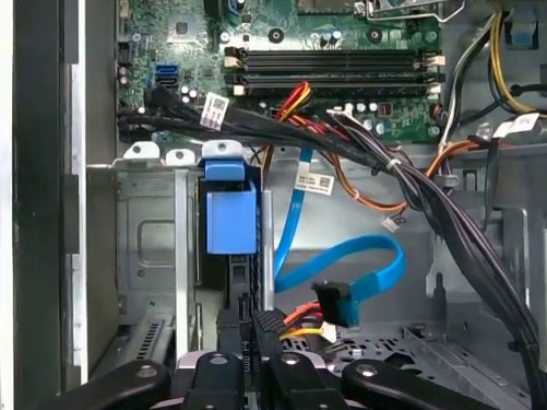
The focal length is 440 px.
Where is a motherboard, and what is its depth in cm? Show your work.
Location: (245, 6)
Edges: (118, 19), (437, 19)
Apparent size = 437 - 118 = 319 px
Physical size ≈ 24.1 cm
Distance from the camera = focal length * physical size / apparent size = 440 * 24.1 / 319 = 33.2 cm
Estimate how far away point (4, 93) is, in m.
0.346
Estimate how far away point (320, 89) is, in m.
0.312
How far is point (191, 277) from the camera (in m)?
0.188
